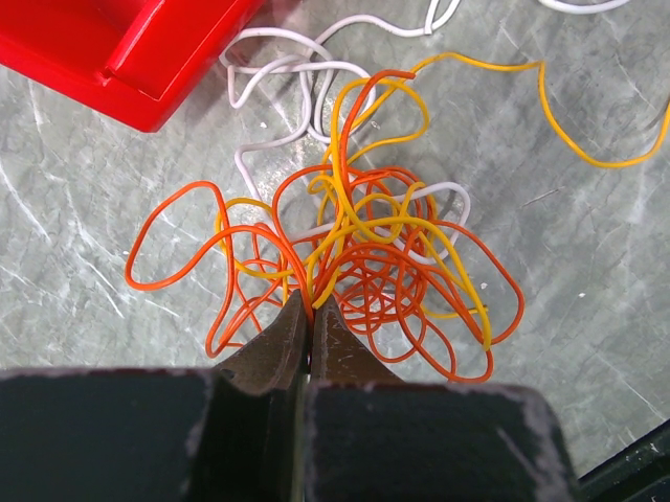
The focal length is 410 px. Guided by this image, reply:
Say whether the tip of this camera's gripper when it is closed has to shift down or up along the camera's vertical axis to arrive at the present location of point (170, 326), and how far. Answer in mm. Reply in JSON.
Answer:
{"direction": "down", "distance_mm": 23}

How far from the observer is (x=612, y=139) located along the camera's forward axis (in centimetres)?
16.7

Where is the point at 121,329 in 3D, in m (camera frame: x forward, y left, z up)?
(0.232, 0.121, -0.044)

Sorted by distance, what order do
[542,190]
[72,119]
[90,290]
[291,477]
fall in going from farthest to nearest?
[90,290], [72,119], [542,190], [291,477]

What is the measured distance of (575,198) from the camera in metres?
0.18

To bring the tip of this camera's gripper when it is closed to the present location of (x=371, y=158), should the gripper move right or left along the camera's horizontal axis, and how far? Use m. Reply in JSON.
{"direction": "right", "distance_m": 0.023}

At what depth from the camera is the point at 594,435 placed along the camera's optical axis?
21.1 cm

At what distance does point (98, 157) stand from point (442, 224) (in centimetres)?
16.8

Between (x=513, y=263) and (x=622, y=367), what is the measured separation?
0.08 meters

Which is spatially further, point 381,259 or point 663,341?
point 663,341

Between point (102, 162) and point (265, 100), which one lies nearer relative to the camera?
point (265, 100)

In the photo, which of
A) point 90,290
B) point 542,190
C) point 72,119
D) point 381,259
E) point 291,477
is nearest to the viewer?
point 291,477

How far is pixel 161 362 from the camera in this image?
0.23 meters

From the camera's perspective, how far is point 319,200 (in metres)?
0.19

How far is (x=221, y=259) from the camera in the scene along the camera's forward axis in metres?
0.21

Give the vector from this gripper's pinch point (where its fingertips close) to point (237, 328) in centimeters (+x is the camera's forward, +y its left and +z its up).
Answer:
(6.1, 4.4, -2.1)

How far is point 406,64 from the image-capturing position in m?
0.17

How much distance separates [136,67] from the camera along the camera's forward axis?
5.58 inches

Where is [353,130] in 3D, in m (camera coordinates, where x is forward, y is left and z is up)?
(0.178, -0.009, 0.054)

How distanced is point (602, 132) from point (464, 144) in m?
0.06

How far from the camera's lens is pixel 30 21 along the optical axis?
128 mm

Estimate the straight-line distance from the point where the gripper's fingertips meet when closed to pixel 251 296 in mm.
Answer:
74

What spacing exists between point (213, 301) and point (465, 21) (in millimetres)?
175

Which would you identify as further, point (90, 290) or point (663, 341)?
point (90, 290)

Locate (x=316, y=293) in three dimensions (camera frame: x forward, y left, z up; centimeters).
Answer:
(13.7, 0.6, -1.3)

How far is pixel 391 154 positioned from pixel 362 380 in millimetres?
126

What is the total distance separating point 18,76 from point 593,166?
26.5cm
